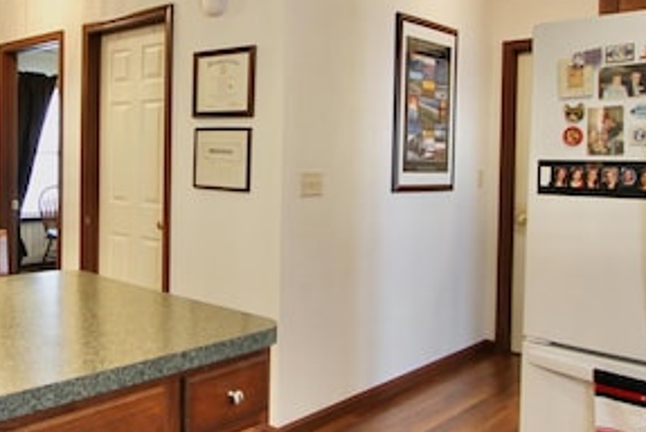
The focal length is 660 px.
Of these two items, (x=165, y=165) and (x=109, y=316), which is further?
(x=165, y=165)

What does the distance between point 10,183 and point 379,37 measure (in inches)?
112

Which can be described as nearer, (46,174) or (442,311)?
(442,311)

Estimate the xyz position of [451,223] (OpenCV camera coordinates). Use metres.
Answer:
(0.76, 0.03, 4.28)

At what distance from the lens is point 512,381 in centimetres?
420

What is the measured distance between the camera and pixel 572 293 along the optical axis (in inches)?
95.0

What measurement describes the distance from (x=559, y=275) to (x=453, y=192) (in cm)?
186

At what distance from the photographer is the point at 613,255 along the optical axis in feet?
7.58

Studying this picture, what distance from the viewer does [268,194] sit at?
2.98m

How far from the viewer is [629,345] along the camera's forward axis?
7.56 feet

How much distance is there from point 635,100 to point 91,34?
2.86 metres

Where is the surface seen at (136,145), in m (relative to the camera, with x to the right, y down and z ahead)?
(-1.07, -0.40, 3.63)

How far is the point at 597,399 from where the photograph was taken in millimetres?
2352

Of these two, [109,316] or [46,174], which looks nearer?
[109,316]

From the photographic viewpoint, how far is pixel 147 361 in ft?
4.16

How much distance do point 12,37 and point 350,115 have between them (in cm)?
260

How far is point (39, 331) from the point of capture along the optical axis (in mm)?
1399

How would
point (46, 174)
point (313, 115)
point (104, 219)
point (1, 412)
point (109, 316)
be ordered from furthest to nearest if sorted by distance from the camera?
point (46, 174), point (104, 219), point (313, 115), point (109, 316), point (1, 412)

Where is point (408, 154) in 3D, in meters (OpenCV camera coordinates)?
(0.45, -0.36, 3.79)

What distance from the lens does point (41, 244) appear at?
5891mm

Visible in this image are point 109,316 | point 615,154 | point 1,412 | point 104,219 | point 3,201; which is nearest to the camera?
point 1,412

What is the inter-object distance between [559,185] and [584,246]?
0.21 meters

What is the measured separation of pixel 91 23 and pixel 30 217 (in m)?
2.73
